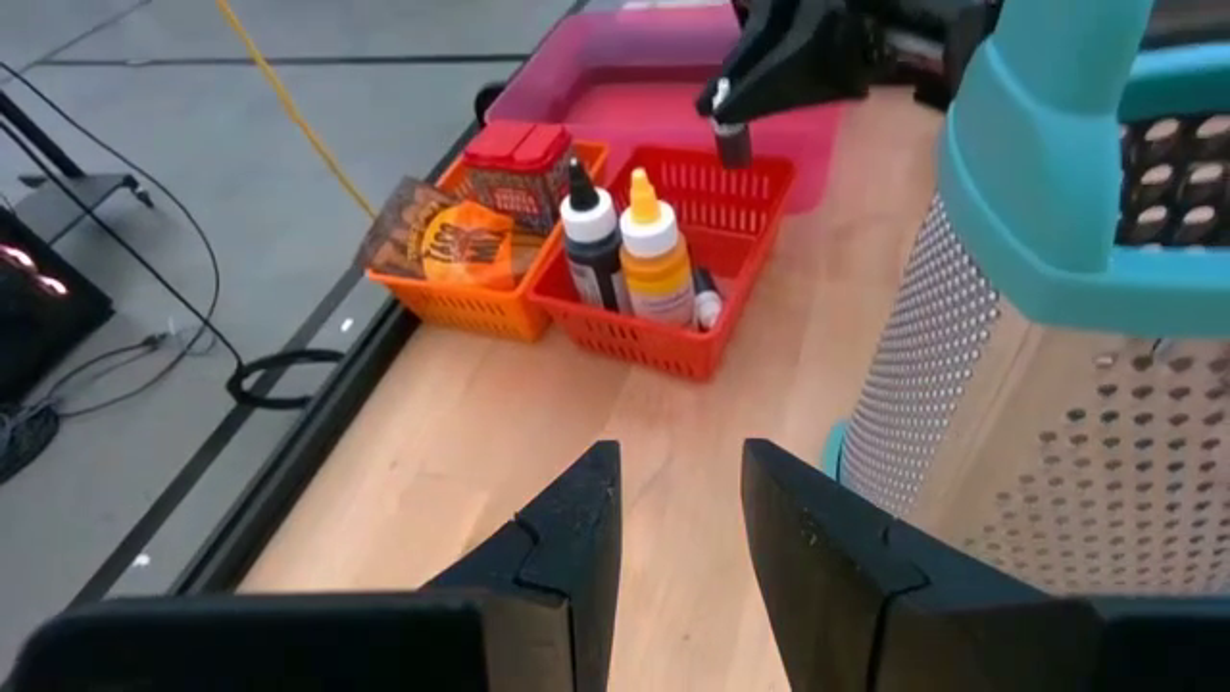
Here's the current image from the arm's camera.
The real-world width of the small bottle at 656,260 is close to 1.3 inches.
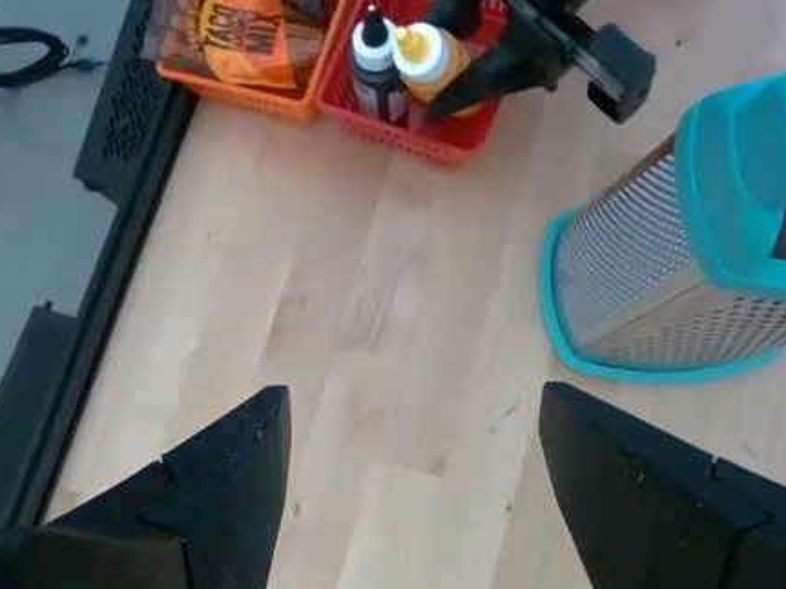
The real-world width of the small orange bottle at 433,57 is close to 1.6 inches.
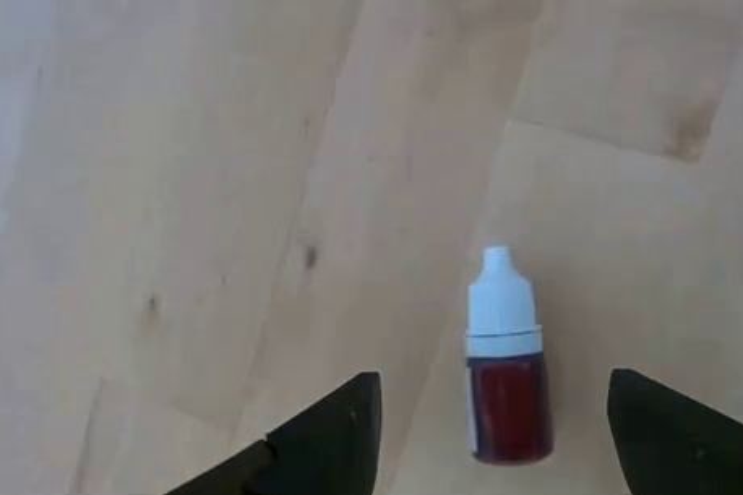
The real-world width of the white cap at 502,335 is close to 0.6 inches.
